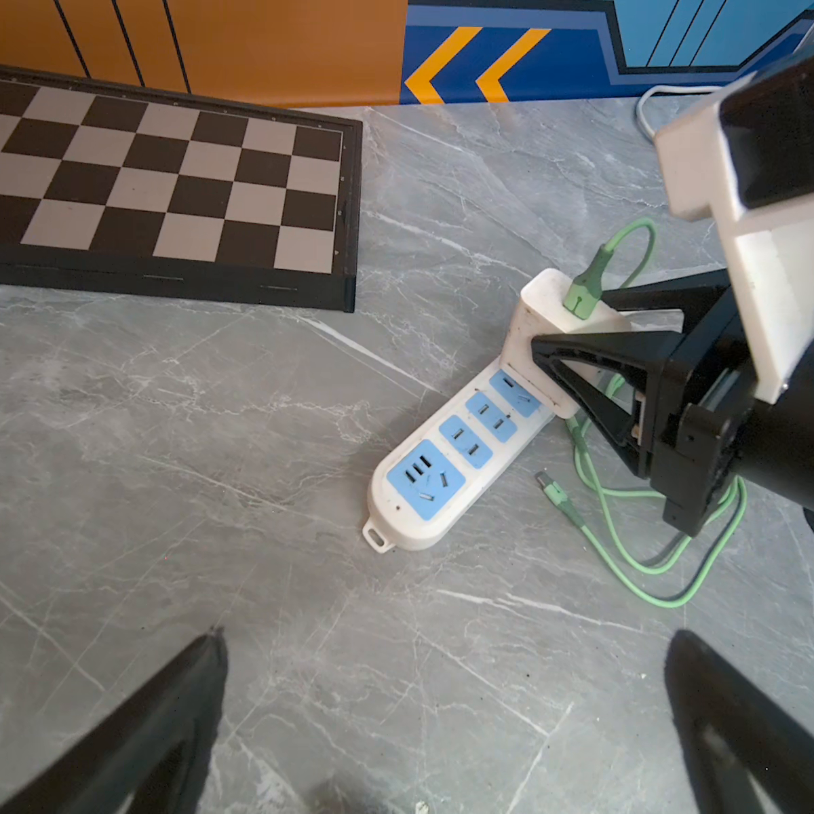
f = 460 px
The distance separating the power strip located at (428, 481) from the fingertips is 16 centimeters.
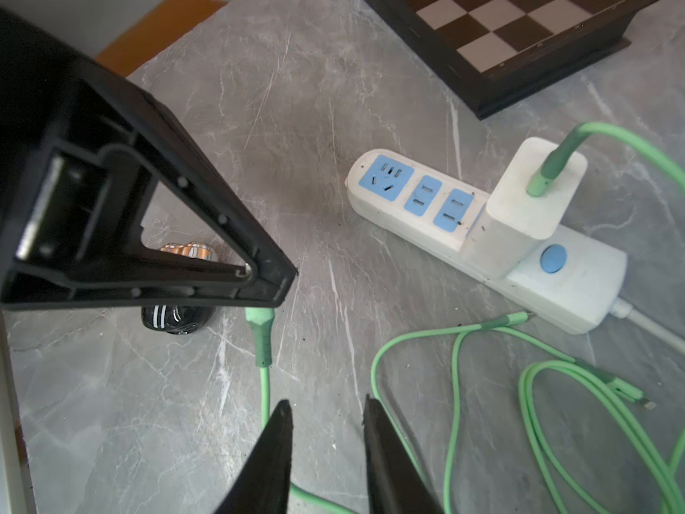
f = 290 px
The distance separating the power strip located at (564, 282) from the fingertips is 17 centimeters.
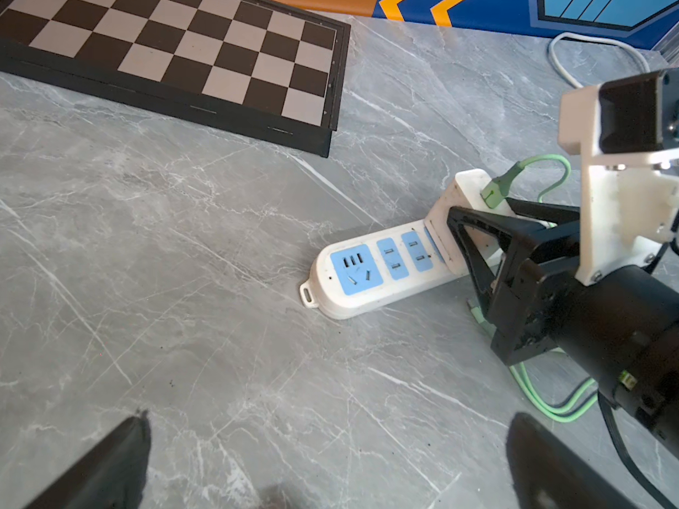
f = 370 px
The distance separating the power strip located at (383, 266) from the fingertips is 20 centimeters.
